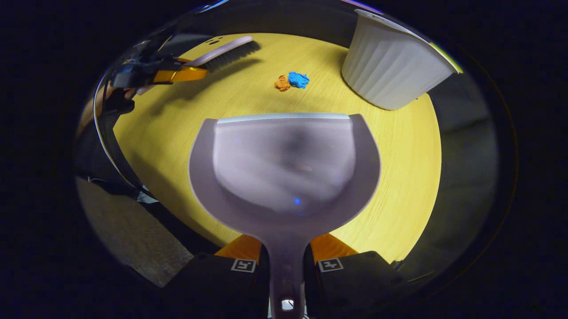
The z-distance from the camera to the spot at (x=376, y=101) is 22.8 centimetres.
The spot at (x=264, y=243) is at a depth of 10.0 centimetres.
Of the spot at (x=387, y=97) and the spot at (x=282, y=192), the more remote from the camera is the spot at (x=387, y=97).
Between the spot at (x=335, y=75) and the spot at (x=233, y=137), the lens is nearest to the spot at (x=233, y=137).
